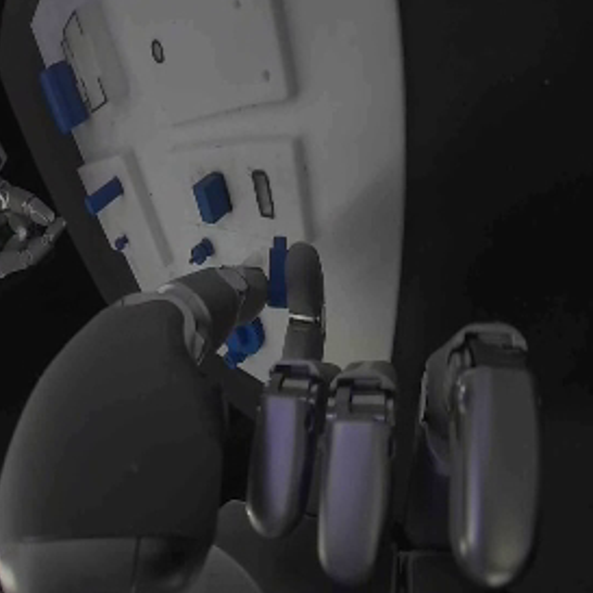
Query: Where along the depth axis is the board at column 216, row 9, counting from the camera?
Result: about 4.6 in
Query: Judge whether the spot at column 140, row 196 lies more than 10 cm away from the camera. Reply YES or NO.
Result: YES
